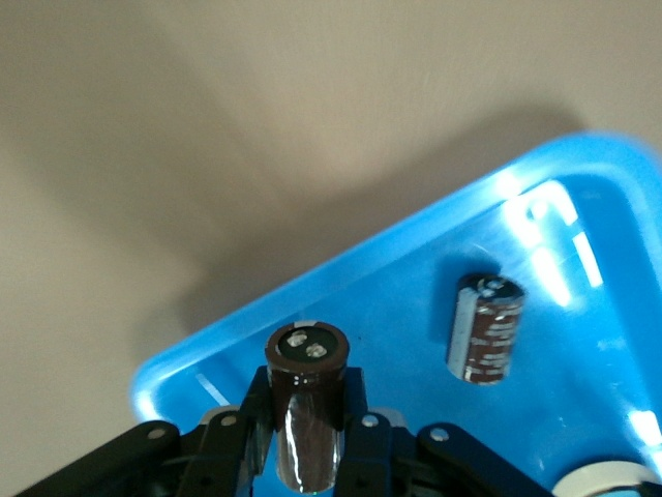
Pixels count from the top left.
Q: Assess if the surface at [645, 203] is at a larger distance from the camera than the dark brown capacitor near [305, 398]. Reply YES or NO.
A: YES
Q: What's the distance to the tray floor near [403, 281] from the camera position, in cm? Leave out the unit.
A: 20.1
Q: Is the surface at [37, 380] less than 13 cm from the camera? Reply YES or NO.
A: NO
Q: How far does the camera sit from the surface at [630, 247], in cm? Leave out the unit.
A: 16.9
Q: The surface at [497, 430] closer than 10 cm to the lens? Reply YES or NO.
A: NO
